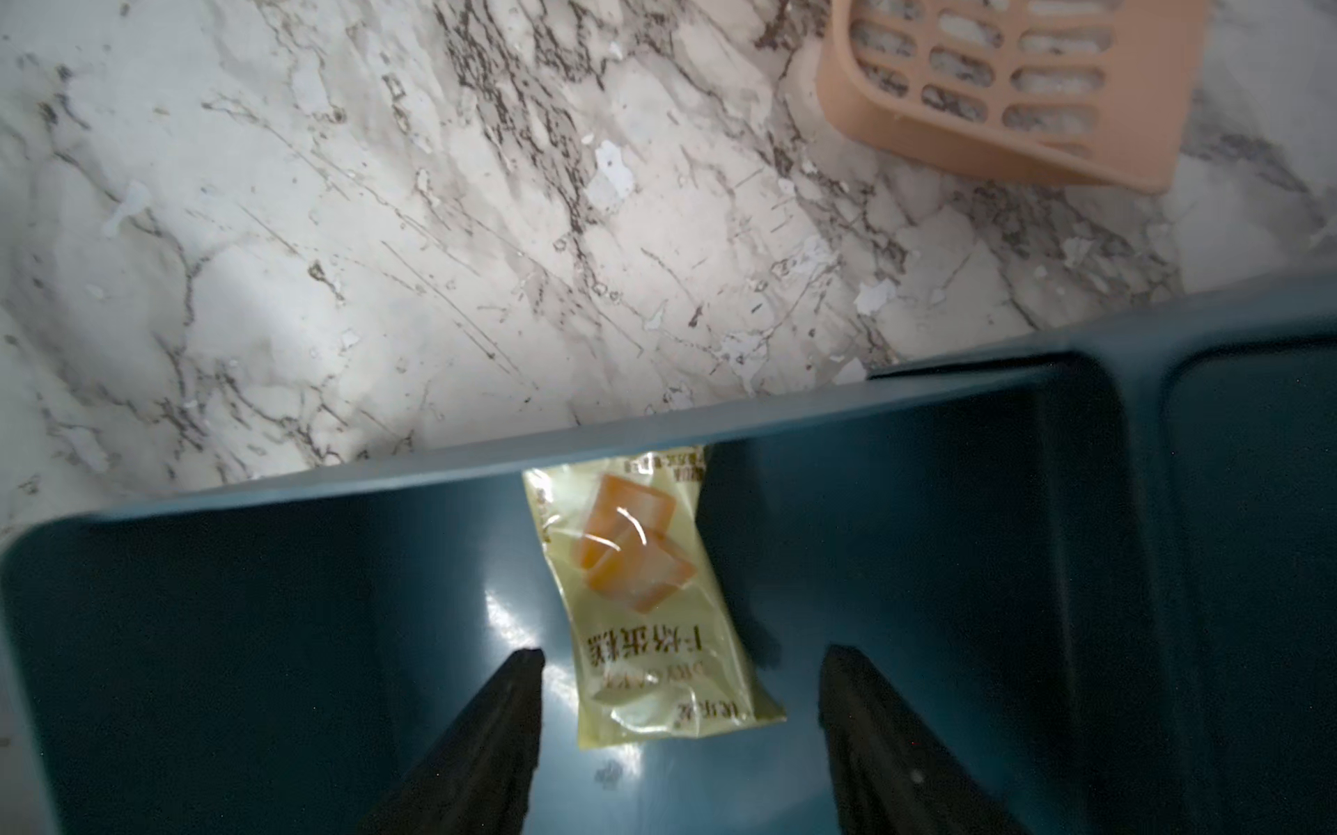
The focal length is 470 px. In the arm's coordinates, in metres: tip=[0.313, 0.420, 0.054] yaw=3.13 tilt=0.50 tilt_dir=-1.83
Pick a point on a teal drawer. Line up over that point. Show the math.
Teal drawer: at (216, 616)
Going straight down, the gripper lands at: (667, 651)
Offset right in the image ≈ -0.081 m
Offset up in the image ≈ 0.017 m
Image right, in the arm's axes = (cos(yaw), sin(yaw)) = (cos(3.13), sin(3.13)) = (-1.000, 0.012)
Image up, in the arm's axes = (-sin(yaw), cos(yaw)) = (-0.012, -1.000)
Move = offset right × image right + offset up × image up = -0.081 × (-1.000, 0.012) + 0.017 × (-0.012, -1.000) = (0.081, -0.018) m
Goal = tip + move = (0.313, 0.420) + (0.081, -0.018) = (0.394, 0.402) m
Length of the move = √(0.081² + (-0.018)²) = 0.083 m
Lined up before the move (within 0.02 m)? 0.083 ≥ 0.02, so no
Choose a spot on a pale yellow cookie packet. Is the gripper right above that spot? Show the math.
Pale yellow cookie packet: at (637, 579)
Going straight down, the gripper lands at: (667, 651)
Offset right in the image ≈ -0.007 m
Offset up in the image ≈ 0.016 m
Image right, in the arm's axes = (cos(yaw), sin(yaw)) = (cos(3.13), sin(3.13)) = (-1.000, 0.012)
Image up, in the arm's axes = (-sin(yaw), cos(yaw)) = (-0.012, -1.000)
Move = offset right × image right + offset up × image up = -0.007 × (-1.000, 0.012) + 0.016 × (-0.012, -1.000) = (0.007, -0.016) m
Goal = tip + move = (0.313, 0.420) + (0.007, -0.016) = (0.320, 0.404) m
Length of the move = √(0.007² + (-0.016)²) = 0.017 m
Lined up (within 0.02 m)? 0.017 < 0.02, so yes
